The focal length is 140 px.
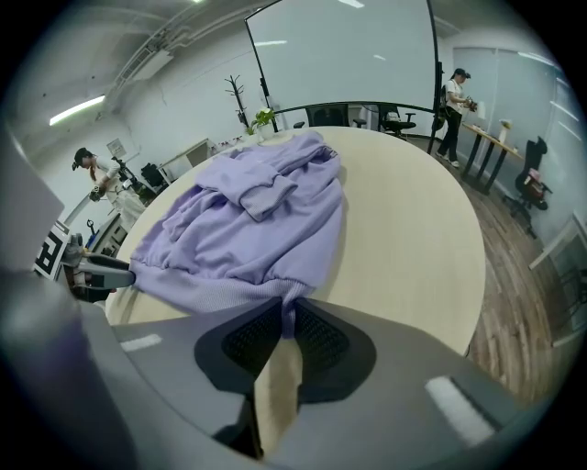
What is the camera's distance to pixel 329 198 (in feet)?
0.55

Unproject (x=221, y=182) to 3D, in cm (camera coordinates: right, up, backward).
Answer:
(-12.6, 8.8, -23.1)

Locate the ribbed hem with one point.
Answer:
(275, 294)

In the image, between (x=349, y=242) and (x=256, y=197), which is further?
(x=256, y=197)

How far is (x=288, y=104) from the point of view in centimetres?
86.9

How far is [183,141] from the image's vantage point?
2635 millimetres

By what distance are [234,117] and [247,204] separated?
10.901ft

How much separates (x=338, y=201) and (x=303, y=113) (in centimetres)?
303.6

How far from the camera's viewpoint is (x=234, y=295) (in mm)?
124

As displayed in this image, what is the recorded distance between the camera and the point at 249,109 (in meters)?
2.18

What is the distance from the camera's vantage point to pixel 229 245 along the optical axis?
0.16 metres

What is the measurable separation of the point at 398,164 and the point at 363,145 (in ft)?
0.47

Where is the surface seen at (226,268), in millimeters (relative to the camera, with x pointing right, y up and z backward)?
(-69, -40, -138)

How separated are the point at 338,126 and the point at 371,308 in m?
1.72

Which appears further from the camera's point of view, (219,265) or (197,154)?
(197,154)

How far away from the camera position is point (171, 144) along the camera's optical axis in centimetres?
264.9

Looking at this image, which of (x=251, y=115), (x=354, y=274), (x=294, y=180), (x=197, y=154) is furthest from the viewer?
(x=197, y=154)

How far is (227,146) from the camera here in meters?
2.69
